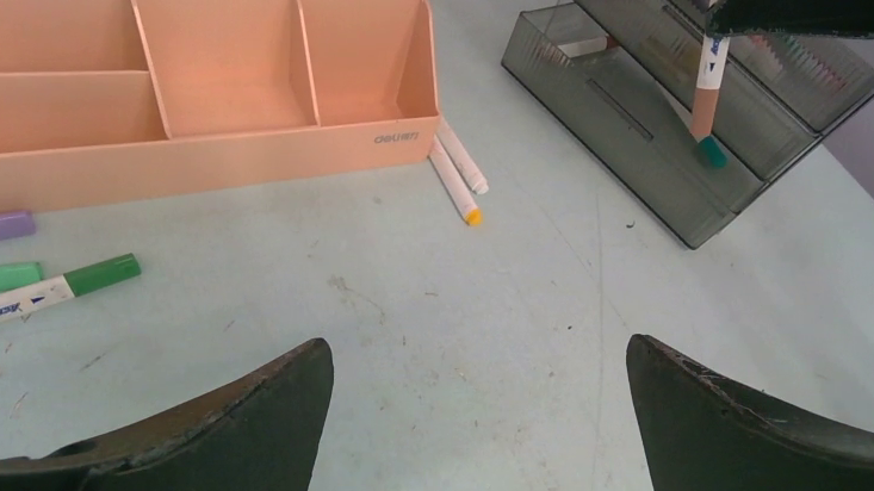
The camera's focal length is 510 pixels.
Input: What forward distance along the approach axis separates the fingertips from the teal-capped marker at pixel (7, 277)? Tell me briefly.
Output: Around 3 in forward.
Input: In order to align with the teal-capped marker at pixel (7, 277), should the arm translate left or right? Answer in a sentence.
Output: Pretty sure it's left.
